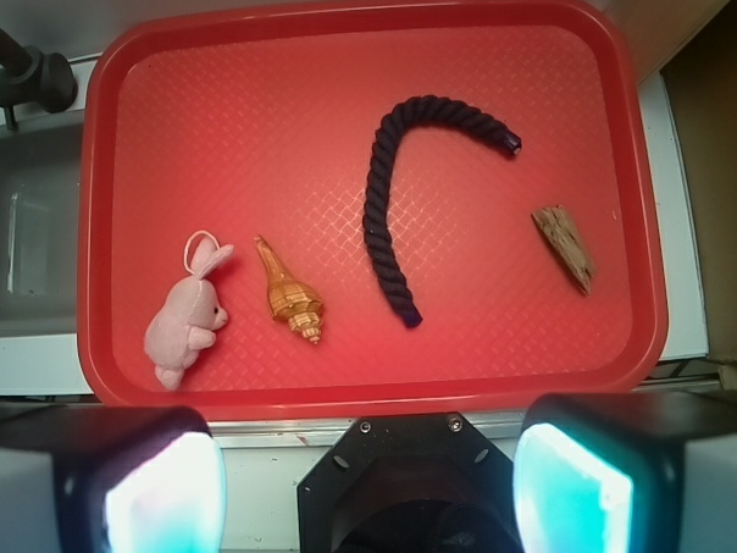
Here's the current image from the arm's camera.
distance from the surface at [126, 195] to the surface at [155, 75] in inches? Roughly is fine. Close to 4 inches.
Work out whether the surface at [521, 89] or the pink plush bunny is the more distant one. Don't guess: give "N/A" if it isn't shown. I'd go with the surface at [521, 89].
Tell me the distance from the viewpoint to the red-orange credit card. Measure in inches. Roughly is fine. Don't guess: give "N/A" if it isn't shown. N/A
